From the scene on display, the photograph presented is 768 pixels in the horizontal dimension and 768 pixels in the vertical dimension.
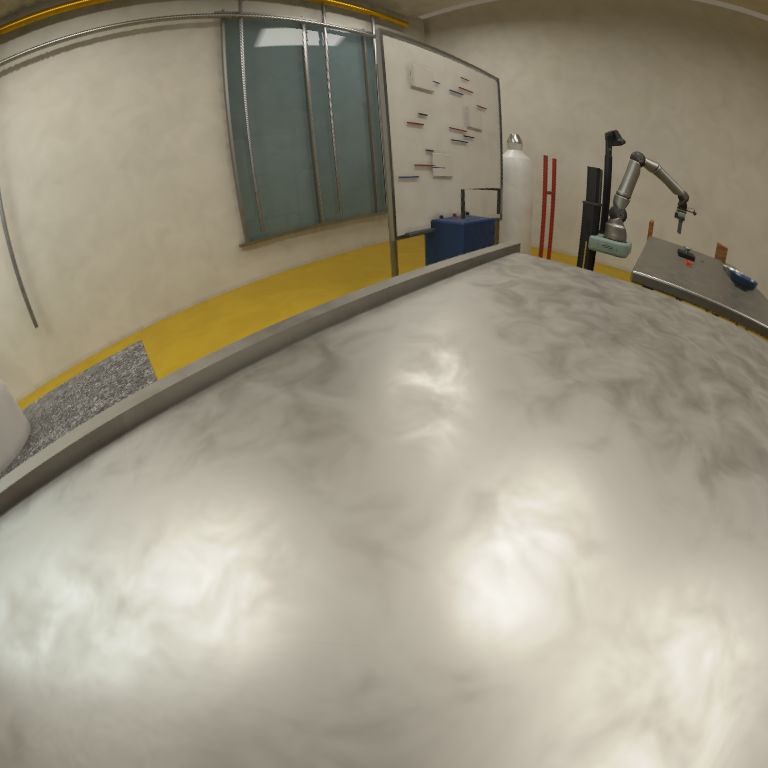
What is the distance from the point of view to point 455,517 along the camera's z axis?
0.633 ft

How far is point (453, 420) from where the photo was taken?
26.7 cm

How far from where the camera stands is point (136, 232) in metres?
2.51

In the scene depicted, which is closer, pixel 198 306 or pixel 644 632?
pixel 644 632

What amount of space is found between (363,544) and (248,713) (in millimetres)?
122

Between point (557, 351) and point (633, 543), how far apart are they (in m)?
0.24

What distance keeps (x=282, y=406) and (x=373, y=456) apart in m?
0.11

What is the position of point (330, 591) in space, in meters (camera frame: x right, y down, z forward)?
(-0.030, 0.115, 0.157)

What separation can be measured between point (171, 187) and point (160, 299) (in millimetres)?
1245

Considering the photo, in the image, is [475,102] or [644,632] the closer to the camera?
[644,632]

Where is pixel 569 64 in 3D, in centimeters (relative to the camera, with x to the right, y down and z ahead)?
(258.4, -445.0, 253.4)

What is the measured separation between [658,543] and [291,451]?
10.93 inches

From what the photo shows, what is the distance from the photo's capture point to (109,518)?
18.8 cm

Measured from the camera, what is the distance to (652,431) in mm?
228

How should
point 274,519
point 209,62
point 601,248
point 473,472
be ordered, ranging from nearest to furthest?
point 274,519 < point 473,472 < point 601,248 < point 209,62

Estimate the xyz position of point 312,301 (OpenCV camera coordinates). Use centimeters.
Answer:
(-66.0, -76.1, 295.0)

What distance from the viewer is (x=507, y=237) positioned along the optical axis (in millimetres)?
3394

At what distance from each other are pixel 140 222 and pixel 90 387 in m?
2.47

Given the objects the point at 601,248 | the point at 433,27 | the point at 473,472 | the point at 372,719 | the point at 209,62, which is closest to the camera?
the point at 372,719

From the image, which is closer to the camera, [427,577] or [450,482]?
[427,577]

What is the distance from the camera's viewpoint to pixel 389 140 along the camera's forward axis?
1850 mm

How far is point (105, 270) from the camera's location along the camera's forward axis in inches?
95.12

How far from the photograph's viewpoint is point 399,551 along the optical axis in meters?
0.18
